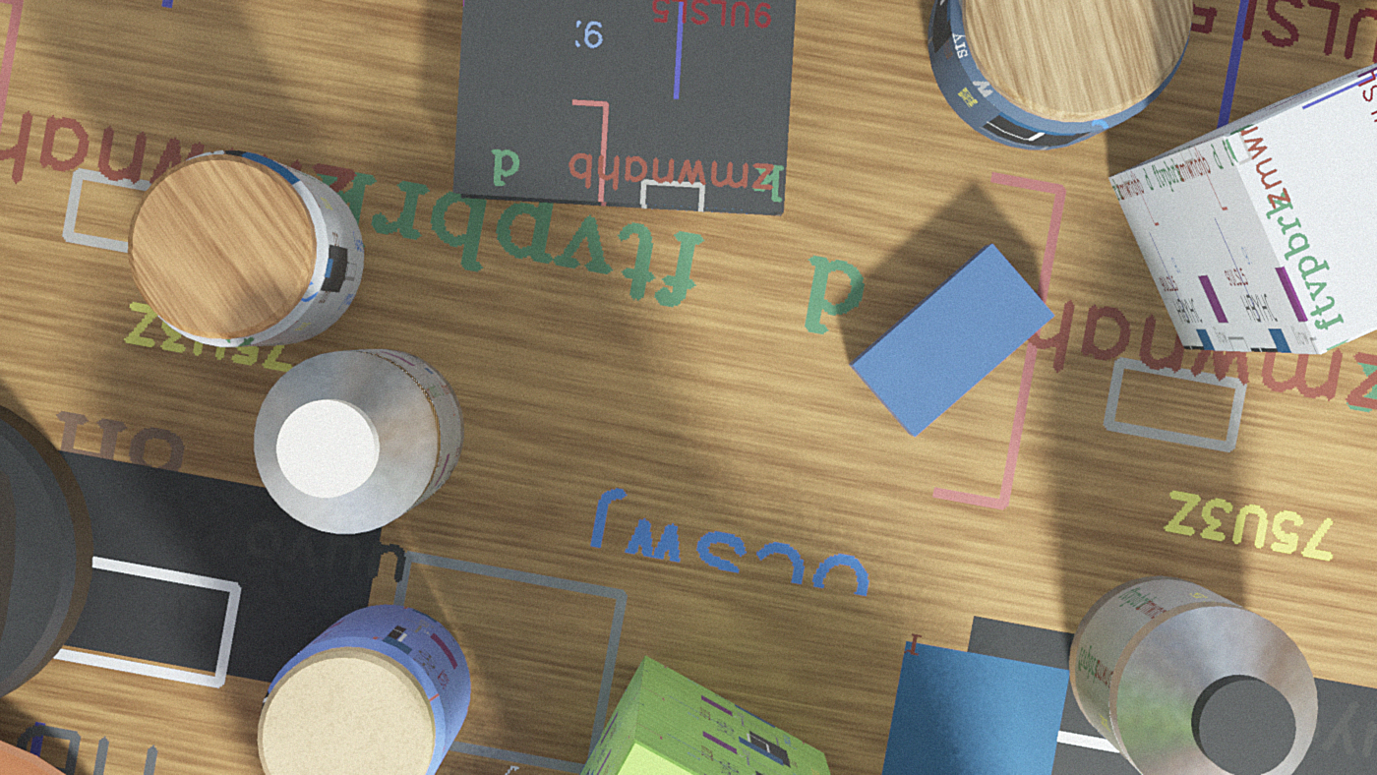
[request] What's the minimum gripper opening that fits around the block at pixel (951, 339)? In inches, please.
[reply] 1.4 in
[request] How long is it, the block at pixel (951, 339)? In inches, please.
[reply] 2.6 in
